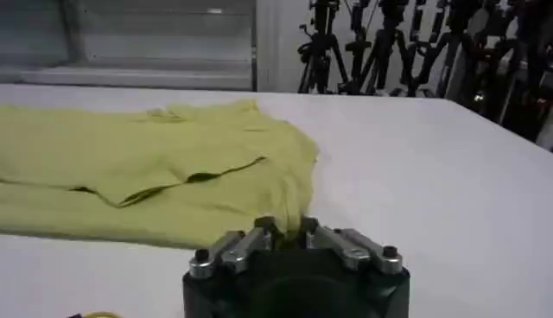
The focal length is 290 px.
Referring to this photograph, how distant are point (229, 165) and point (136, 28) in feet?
4.416

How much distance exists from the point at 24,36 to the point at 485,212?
1577mm

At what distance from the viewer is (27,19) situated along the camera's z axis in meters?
1.139

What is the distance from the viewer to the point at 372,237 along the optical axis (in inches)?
9.13

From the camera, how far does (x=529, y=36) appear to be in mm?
1076

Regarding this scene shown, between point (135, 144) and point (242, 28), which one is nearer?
point (135, 144)

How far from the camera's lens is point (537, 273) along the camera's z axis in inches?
8.01

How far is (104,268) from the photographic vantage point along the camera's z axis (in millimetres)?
195

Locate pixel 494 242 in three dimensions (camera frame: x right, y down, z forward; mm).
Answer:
(175, 63, 230)

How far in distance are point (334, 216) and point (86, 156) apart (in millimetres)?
289

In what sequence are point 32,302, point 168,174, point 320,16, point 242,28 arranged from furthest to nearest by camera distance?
point 242,28, point 320,16, point 168,174, point 32,302

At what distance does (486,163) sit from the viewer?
358 millimetres

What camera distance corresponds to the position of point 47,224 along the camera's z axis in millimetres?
225

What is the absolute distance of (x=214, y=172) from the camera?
0.304 metres

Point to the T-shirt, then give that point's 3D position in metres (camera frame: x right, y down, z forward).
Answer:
(146, 159), at (-0.151, -0.006, 0.322)

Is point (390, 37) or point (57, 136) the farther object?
point (390, 37)

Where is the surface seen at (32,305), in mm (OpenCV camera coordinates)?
(-148, 84, 169)

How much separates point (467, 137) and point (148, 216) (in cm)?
45.3
